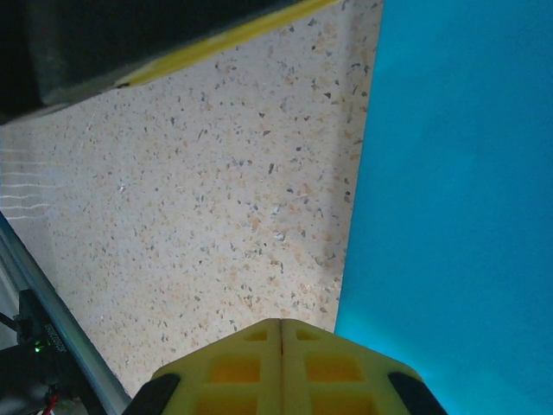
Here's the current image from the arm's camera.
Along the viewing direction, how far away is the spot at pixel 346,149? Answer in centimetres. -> About 11.3 cm
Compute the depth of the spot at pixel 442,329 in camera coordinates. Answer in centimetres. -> About 9.7 cm
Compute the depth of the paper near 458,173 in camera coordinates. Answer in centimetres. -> About 9.1 cm
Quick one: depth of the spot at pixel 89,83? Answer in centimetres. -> About 3.8 cm
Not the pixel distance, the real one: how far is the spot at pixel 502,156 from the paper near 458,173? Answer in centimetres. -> About 1.1 cm
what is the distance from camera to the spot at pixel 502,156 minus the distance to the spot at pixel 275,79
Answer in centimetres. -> About -4.6 cm
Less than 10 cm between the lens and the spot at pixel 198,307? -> No
